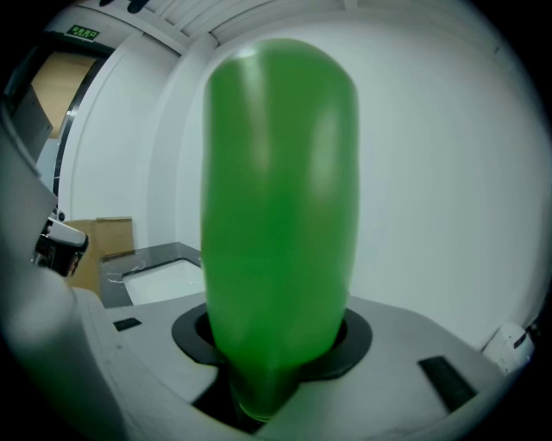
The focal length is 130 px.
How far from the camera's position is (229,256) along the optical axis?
0.140 ft

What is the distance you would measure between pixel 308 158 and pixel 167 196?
95.1 cm

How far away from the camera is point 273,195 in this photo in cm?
3.8

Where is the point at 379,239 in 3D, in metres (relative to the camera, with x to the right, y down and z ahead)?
(0.323, 0.066, 0.334)

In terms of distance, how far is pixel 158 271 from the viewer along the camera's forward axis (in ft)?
1.326

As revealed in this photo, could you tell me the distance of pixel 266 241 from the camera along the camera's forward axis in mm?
39

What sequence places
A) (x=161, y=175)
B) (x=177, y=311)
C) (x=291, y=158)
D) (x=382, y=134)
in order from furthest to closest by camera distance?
(x=161, y=175) > (x=382, y=134) > (x=177, y=311) > (x=291, y=158)

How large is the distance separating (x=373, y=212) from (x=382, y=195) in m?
0.061

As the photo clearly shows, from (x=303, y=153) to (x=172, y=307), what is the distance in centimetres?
45.2

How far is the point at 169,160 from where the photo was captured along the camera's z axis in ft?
2.157

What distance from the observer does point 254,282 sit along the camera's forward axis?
0.134ft

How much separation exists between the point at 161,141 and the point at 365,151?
41.19 inches

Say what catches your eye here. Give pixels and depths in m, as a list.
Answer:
- bottle (280, 215): 0.039 m

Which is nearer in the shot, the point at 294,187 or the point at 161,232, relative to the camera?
the point at 294,187

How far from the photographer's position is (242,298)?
43mm

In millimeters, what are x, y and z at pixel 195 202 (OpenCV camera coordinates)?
(-433, -86, 650)

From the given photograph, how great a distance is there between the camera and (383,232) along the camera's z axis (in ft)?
1.077

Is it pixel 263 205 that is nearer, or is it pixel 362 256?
pixel 263 205
